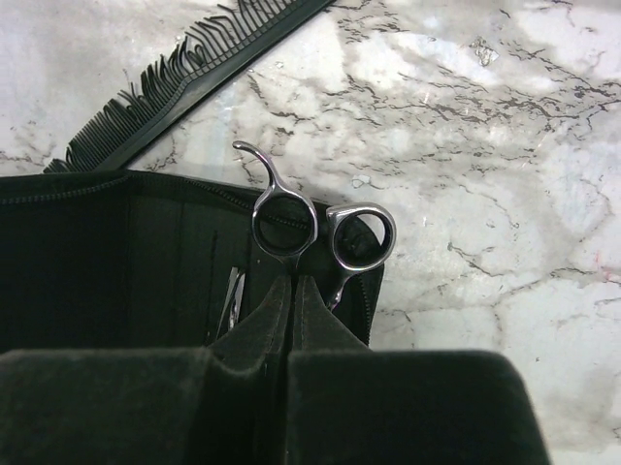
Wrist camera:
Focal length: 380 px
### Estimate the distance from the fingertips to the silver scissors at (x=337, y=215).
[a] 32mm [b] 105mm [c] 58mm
[a] 32mm

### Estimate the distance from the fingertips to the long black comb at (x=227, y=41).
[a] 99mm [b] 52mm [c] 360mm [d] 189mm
[a] 99mm

